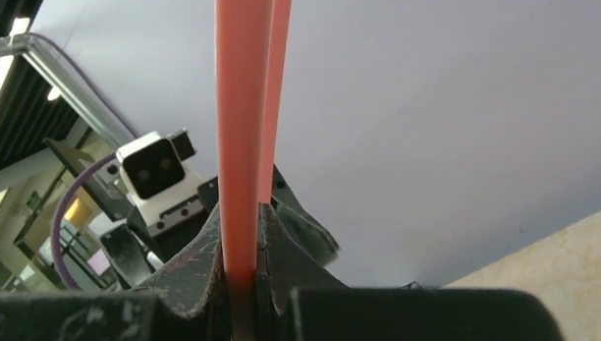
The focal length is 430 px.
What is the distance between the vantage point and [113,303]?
3.2cm

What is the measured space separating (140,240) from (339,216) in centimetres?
55.7

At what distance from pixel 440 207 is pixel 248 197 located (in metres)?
0.716

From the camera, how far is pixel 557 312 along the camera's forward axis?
21.46 inches

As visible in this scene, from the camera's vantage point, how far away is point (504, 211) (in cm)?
71.7

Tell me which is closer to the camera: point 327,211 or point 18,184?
point 327,211

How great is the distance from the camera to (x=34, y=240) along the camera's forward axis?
4261mm

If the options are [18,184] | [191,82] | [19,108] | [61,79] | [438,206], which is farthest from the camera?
[18,184]

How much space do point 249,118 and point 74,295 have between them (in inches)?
1.62

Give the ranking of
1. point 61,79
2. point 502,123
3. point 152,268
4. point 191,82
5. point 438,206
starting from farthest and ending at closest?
point 61,79, point 191,82, point 438,206, point 502,123, point 152,268

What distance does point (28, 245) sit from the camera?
14.004 ft

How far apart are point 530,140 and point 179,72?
0.610 meters

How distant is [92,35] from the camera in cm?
82.9

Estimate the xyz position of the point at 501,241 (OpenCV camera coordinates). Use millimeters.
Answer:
(331, 116, 741)

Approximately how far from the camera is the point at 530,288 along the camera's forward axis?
2.002 ft

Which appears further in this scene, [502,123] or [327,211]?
[327,211]

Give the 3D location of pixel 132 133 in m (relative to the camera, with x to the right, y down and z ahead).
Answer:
(-0.371, -0.082, 0.900)

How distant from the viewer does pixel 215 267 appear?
88 millimetres

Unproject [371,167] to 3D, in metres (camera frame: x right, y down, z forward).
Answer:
(0.122, -0.006, 0.759)

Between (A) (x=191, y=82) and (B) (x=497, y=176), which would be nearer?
(B) (x=497, y=176)

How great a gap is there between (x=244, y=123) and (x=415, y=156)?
0.685 m

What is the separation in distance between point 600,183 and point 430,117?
251mm

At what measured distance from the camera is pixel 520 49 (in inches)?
23.84
